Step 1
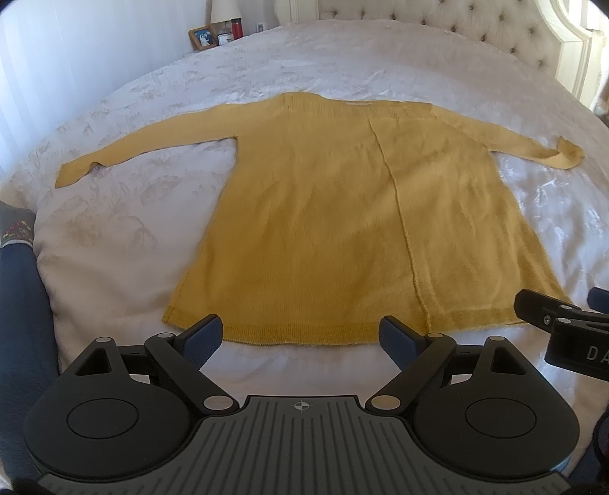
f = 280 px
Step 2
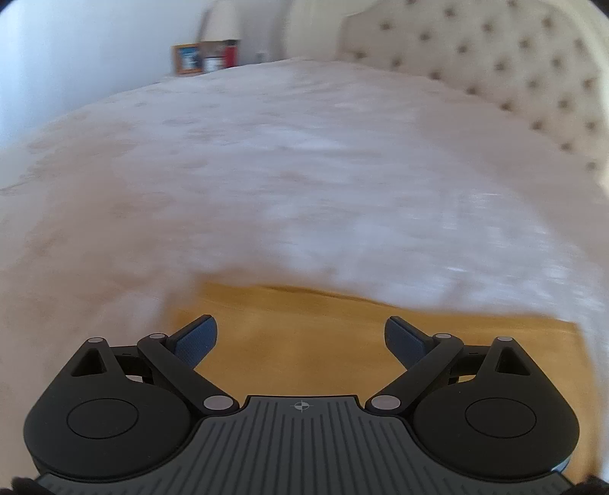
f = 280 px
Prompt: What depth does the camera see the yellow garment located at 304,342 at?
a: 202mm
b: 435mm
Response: a

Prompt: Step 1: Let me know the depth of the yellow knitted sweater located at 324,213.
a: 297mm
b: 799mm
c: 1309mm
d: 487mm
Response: a

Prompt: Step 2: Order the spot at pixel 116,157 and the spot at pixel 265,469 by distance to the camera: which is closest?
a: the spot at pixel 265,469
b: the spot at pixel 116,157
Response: a

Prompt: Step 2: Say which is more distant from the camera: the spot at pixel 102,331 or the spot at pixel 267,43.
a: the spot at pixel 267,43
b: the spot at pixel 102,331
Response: a

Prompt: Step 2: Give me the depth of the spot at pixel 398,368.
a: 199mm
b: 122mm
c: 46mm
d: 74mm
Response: a

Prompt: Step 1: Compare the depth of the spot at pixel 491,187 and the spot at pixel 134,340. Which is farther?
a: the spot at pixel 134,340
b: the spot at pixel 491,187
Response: b

